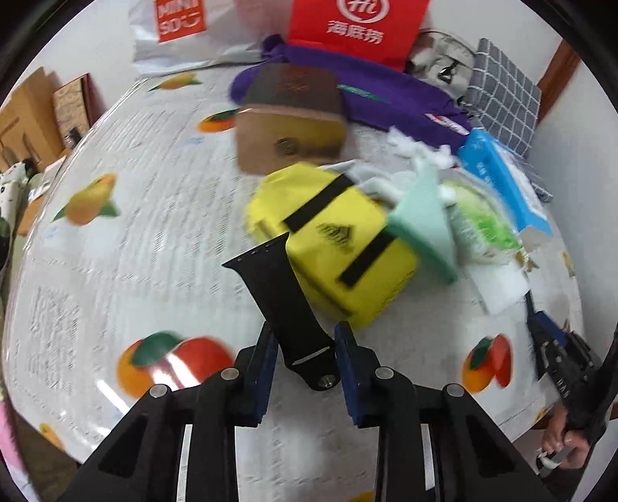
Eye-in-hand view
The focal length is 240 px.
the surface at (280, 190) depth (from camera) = 15 centimetres
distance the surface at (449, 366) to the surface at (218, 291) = 17 centimetres
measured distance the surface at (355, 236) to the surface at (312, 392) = 10 centimetres
